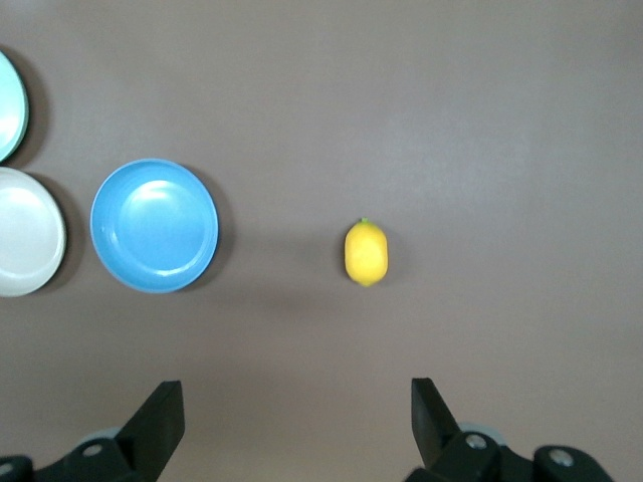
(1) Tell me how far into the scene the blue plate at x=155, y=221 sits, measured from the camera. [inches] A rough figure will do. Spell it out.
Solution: twenty-three inches
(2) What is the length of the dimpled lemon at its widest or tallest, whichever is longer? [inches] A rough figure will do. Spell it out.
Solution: four inches
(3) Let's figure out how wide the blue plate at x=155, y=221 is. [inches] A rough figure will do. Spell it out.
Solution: eight inches
